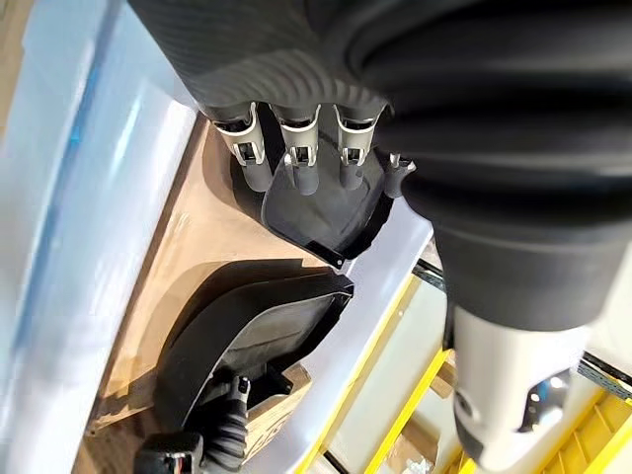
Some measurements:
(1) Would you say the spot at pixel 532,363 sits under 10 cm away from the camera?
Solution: yep
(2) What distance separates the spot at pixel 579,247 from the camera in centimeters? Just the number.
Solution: 4.8
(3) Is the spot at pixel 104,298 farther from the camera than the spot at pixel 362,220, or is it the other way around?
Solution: spot at pixel 362,220
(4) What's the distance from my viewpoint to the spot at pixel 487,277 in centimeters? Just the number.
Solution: 5.8
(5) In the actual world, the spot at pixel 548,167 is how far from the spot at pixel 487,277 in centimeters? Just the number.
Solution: 2.2
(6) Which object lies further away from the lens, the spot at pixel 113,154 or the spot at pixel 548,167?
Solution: spot at pixel 113,154
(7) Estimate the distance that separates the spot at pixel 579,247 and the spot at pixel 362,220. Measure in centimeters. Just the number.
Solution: 41.6
